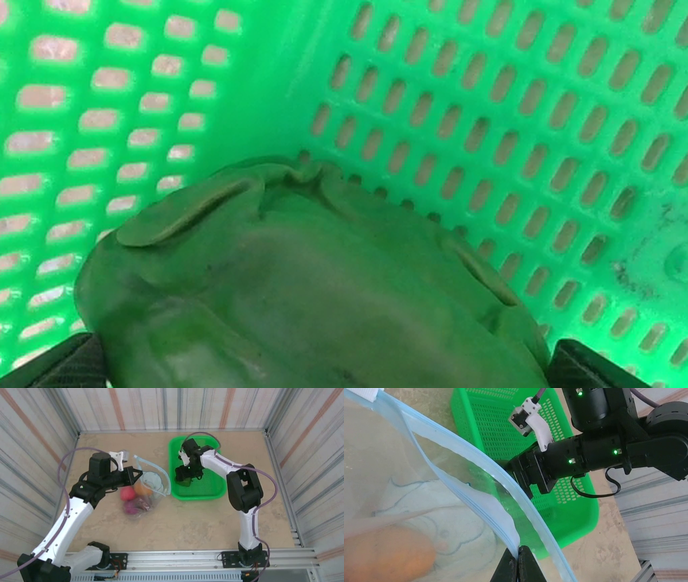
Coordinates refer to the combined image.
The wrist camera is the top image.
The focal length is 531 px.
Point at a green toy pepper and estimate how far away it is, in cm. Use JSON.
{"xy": [324, 358], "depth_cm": 8.9}
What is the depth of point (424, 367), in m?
0.086
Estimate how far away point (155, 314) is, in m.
0.099
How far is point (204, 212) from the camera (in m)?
0.109
